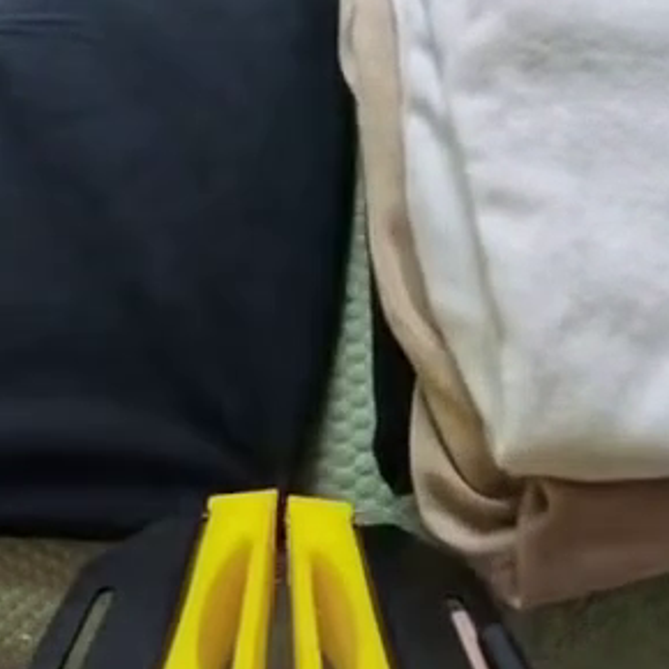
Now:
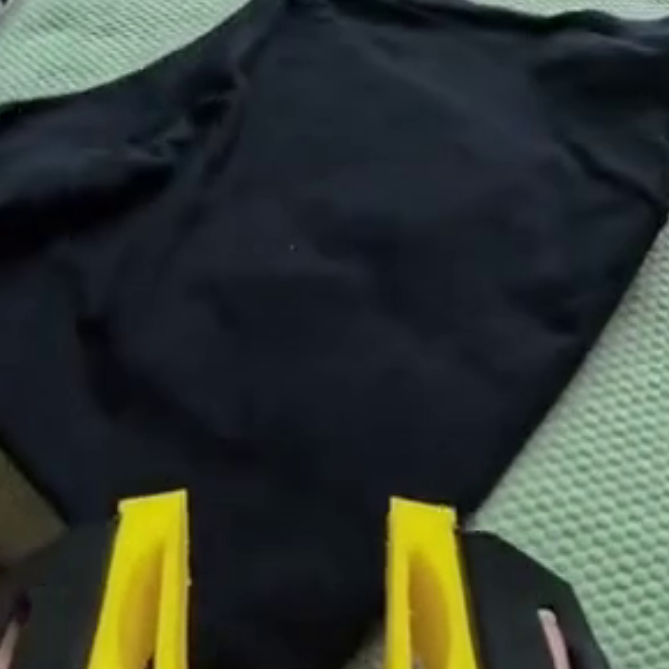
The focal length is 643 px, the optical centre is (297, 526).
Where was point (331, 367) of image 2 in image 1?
out of view
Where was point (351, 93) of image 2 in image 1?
out of view
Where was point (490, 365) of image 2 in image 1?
out of view
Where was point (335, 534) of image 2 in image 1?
out of view
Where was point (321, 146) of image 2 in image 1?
out of view
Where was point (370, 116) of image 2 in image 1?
out of view
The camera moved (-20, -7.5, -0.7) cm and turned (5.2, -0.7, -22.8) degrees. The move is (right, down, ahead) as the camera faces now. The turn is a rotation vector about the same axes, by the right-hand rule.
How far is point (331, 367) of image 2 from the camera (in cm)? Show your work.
Match in image 1: out of view, so can't triangulate
Estimated depth: about 26.3 cm
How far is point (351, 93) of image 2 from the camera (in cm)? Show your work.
Match in image 1: out of view, so can't triangulate
Estimated depth: about 30.4 cm
